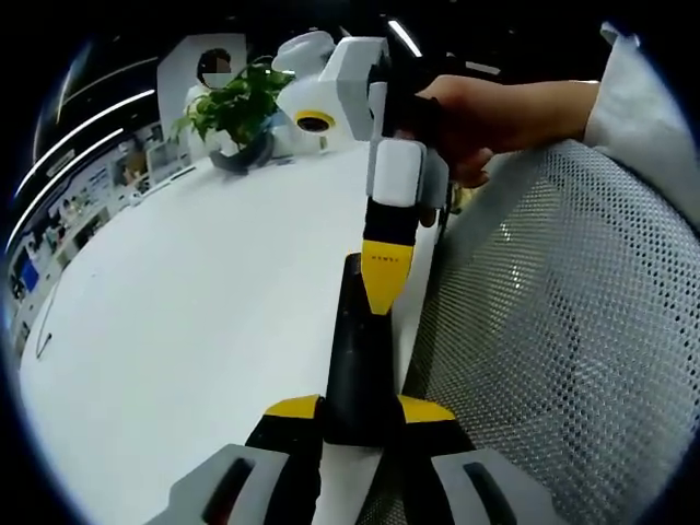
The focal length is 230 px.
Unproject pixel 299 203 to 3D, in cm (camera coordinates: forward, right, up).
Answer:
(31.0, -9.0, 11.1)

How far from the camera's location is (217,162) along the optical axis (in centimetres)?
41.1

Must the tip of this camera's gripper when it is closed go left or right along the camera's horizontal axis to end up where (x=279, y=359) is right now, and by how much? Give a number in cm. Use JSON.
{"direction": "left", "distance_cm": 5.3}

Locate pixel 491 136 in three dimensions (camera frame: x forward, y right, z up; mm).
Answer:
(108, 82, 92)

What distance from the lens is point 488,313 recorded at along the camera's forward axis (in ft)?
0.414

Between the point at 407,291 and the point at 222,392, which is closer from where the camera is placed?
the point at 222,392

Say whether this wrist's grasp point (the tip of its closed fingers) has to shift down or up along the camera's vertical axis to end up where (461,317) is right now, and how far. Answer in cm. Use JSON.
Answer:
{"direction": "up", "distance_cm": 2.5}

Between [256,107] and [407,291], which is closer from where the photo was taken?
[407,291]

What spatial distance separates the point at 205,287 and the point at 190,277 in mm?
35

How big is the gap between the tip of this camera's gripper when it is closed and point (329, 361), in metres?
0.026

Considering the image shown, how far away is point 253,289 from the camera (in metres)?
0.190

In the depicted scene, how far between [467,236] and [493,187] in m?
0.049

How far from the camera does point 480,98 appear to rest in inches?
3.53

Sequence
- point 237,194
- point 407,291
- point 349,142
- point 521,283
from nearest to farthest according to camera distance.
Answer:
point 521,283 → point 407,291 → point 237,194 → point 349,142

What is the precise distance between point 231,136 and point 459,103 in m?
0.619

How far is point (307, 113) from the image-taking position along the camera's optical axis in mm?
117

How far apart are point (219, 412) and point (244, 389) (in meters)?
0.025

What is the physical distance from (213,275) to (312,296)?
11.7 cm

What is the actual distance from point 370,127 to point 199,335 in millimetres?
205

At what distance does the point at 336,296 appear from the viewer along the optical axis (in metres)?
0.183

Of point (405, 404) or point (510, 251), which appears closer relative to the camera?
point (405, 404)

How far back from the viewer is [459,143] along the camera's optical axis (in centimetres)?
11.2

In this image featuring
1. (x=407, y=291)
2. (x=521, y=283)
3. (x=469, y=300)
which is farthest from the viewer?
(x=407, y=291)

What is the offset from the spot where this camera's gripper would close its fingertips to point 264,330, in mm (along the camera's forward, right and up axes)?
(35, -70, 14)

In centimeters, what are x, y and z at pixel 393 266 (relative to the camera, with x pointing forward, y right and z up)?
(11.1, 1.5, 0.7)

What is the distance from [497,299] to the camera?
0.407 feet

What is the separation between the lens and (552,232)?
9.4 centimetres
